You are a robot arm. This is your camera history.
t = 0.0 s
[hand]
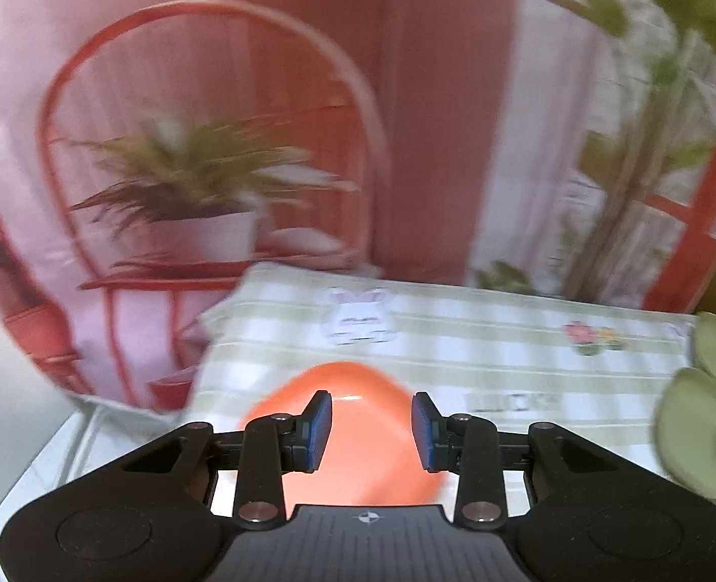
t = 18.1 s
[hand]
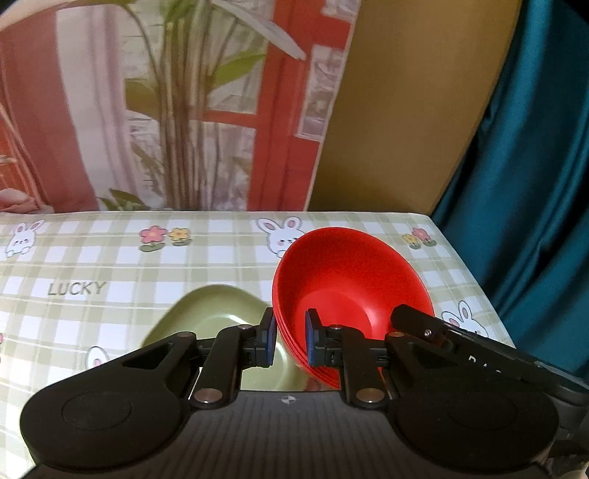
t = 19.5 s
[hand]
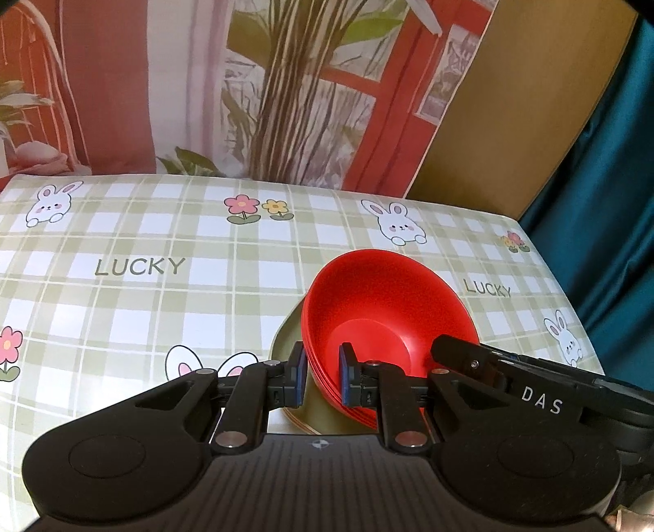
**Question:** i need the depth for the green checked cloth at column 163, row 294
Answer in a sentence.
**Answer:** Judging by eye, the green checked cloth at column 163, row 294 is 24.8 cm from the camera.

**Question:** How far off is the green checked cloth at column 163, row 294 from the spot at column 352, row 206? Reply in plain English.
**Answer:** Straight-line distance, the spot at column 352, row 206 to the green checked cloth at column 163, row 294: 26.5 cm.

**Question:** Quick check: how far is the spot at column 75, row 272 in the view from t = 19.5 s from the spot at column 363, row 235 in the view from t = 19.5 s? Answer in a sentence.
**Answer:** The Euclidean distance from the spot at column 75, row 272 in the view from t = 19.5 s to the spot at column 363, row 235 in the view from t = 19.5 s measures 32.6 cm.

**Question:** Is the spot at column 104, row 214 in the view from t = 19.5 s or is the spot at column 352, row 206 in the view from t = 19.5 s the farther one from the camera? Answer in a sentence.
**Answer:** Between the spot at column 104, row 214 in the view from t = 19.5 s and the spot at column 352, row 206 in the view from t = 19.5 s, the object deeper in the scene is the spot at column 352, row 206 in the view from t = 19.5 s.

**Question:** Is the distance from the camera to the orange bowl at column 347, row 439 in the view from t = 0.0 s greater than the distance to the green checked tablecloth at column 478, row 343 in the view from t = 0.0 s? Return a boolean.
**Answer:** false

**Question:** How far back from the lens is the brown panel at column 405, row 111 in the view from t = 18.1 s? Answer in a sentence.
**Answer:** Relative to the camera, the brown panel at column 405, row 111 in the view from t = 18.1 s sits at a depth of 42.8 cm.

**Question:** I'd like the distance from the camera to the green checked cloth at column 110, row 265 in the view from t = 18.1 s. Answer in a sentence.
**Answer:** From where the picture was taken, the green checked cloth at column 110, row 265 in the view from t = 18.1 s is about 32.0 cm away.

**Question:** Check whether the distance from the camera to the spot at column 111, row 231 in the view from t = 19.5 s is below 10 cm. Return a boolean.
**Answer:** false

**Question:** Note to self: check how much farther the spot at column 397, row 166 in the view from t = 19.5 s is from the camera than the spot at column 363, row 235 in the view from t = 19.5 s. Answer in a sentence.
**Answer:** The spot at column 397, row 166 in the view from t = 19.5 s is farther from the camera than the spot at column 363, row 235 in the view from t = 19.5 s by 6.8 cm.

